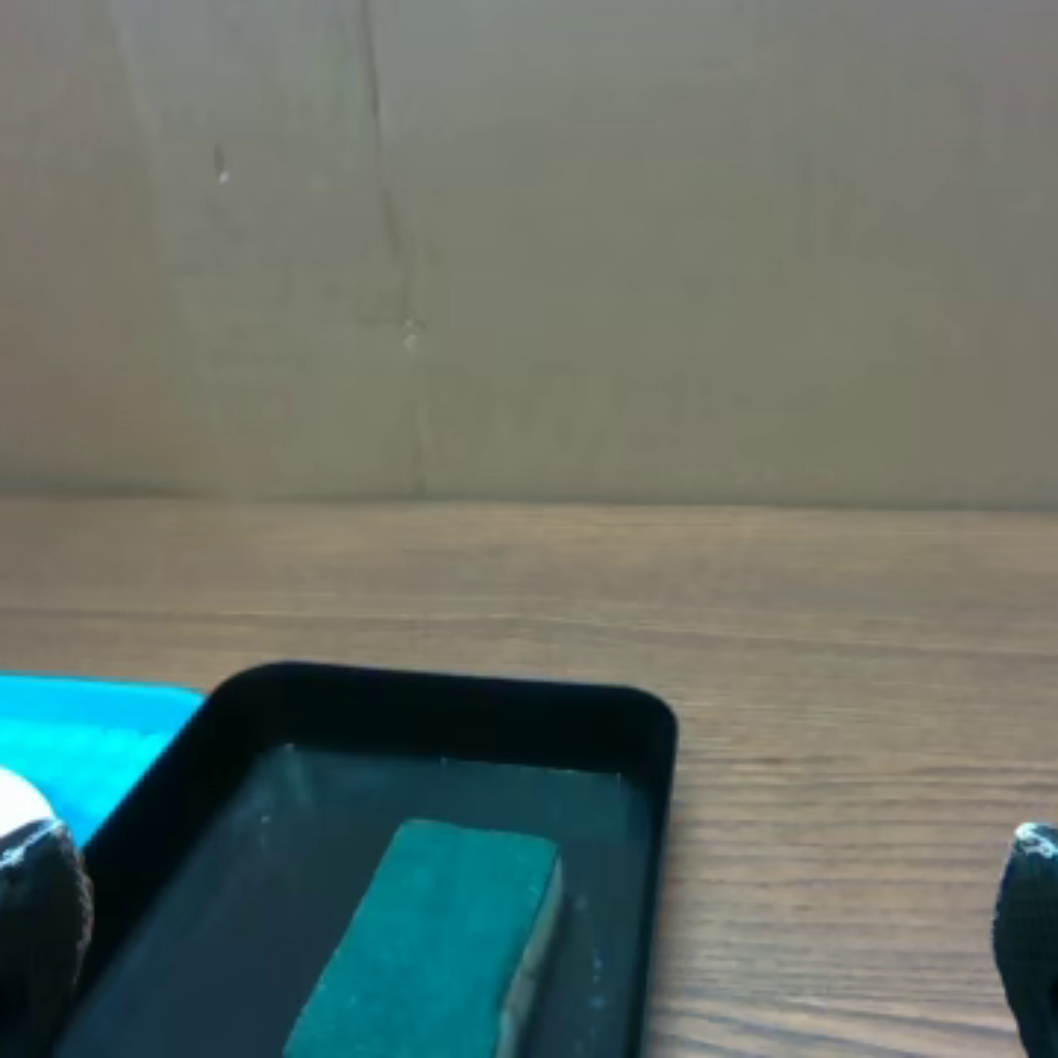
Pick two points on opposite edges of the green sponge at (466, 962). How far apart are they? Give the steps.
Physical size ≈ 5.6 cm
Endpoints: (352, 929), (532, 982)
Size in pixels = √((532 − 352)² + (982 − 929)²) = 188 px
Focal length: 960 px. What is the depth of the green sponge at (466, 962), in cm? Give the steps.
Depth = focal length × physical size ÷ size in pixels = 960 × 5.6 ÷ 188 = 28.6 cm
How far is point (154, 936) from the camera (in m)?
0.32
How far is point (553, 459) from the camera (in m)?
0.63
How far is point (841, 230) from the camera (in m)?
0.54
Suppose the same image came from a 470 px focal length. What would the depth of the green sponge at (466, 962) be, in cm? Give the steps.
Depth = focal length × physical size ÷ size in pixels = 470 × 5.6 ÷ 188 = 14.0 cm
